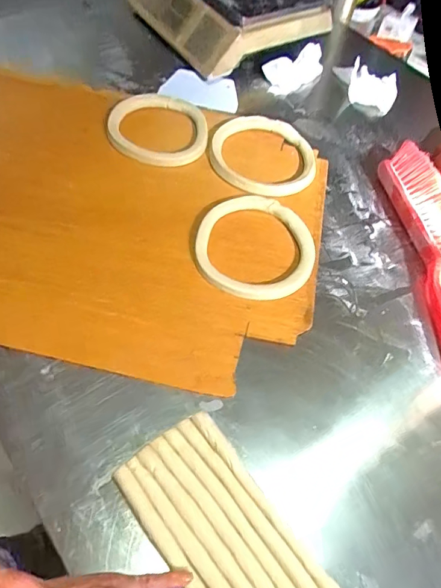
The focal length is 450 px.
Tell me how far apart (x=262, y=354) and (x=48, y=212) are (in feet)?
1.21

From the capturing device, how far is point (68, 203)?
0.65 m

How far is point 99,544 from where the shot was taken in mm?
433

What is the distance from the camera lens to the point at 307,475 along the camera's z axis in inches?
19.37

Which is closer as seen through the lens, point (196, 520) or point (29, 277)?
point (196, 520)

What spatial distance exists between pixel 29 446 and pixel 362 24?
5.158ft

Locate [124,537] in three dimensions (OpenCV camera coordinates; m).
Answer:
(-0.095, 0.240, 0.440)

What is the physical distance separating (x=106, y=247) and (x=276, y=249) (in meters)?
0.25

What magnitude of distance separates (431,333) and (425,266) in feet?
0.36

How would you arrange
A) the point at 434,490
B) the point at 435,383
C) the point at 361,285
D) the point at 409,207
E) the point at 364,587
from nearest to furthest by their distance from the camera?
the point at 364,587 < the point at 434,490 < the point at 435,383 < the point at 361,285 < the point at 409,207

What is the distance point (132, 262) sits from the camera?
2.034 feet

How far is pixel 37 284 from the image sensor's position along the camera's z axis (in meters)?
0.59

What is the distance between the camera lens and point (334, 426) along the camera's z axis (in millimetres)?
529

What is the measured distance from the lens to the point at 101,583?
0.38 m

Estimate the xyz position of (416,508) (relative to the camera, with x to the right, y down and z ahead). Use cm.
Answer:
(21.6, 23.6, 49.1)

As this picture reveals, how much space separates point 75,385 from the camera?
514 mm

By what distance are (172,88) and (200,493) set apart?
80.0 cm

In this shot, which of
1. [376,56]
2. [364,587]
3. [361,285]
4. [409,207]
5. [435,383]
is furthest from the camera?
[376,56]

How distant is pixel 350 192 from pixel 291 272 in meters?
0.23

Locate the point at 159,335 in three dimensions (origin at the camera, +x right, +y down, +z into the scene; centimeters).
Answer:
(-7.7, 5.3, 56.5)

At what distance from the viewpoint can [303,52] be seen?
0.97m

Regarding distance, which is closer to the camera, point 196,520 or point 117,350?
point 196,520

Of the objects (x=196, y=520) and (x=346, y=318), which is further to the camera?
(x=346, y=318)
